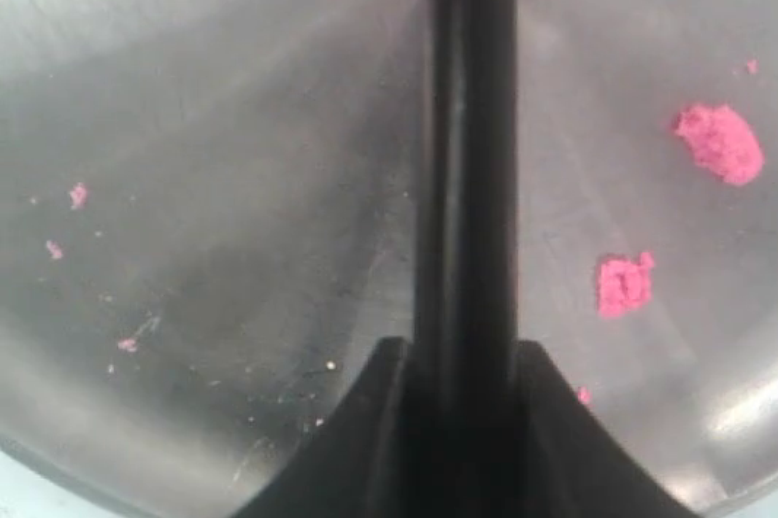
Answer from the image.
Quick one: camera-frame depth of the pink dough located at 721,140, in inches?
~5.7 inches
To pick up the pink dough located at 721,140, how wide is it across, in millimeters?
~13 millimeters
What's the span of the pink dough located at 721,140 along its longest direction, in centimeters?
~1.9 centimeters
